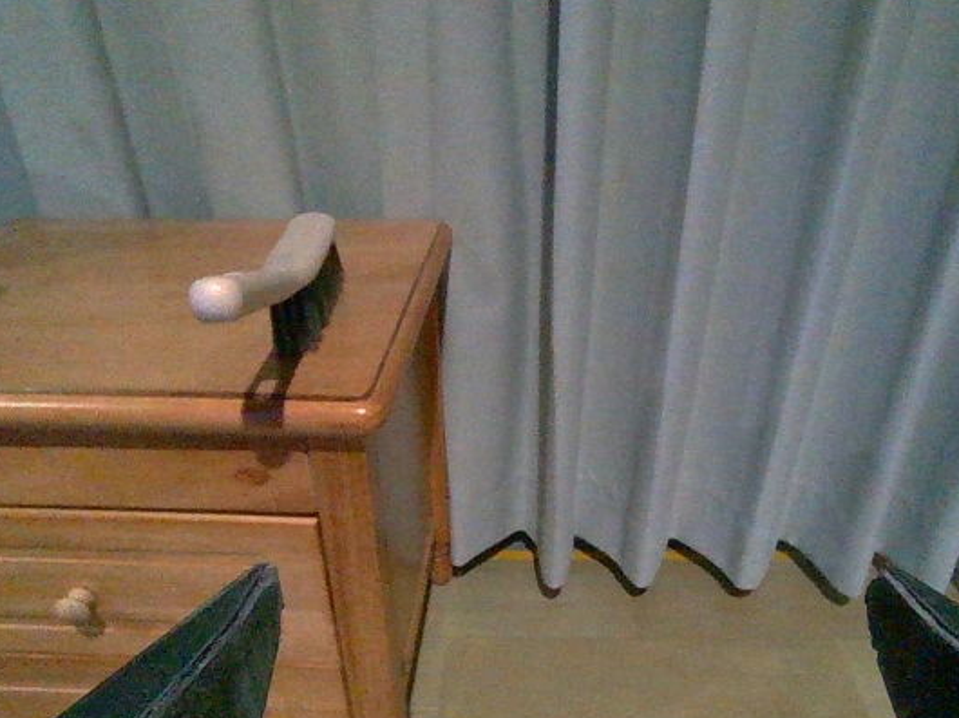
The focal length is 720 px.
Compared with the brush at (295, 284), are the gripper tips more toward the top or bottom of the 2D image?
The gripper tips are nearer the bottom of the 2D image than the brush at (295, 284).

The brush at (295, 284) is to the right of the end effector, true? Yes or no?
No

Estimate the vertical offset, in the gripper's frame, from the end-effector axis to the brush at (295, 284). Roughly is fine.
You'd move 8cm down.

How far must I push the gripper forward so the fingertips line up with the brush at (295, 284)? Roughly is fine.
Something like 36cm.

